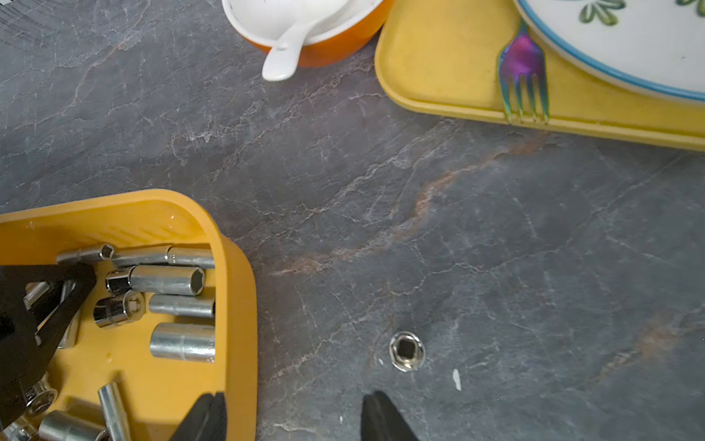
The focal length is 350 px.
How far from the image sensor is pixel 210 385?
20.1 cm

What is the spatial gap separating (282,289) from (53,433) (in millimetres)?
167

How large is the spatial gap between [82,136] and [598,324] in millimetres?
380

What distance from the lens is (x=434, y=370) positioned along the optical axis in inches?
7.50

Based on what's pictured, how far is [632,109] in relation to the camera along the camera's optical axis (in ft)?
0.666

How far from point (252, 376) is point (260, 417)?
0.030 meters

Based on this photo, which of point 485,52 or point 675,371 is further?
point 485,52

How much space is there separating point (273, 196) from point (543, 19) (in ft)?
0.593

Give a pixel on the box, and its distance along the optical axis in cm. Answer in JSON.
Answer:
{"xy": [238, 331], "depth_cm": 16.1}

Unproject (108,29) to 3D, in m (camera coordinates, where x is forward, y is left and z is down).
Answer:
(0.300, 0.239, -0.175)

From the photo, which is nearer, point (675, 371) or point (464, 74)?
point (675, 371)

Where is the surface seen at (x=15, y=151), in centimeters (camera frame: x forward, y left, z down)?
(28.2, 32.5, -6.2)

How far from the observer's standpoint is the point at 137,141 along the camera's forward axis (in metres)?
0.260

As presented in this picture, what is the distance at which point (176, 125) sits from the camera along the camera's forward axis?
257 millimetres

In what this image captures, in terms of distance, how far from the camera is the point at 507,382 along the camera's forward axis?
18.5 centimetres

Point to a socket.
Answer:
(40, 395)

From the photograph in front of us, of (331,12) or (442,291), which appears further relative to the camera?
(331,12)

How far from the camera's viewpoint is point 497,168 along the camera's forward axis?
0.211m

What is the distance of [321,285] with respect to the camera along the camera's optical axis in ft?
0.688
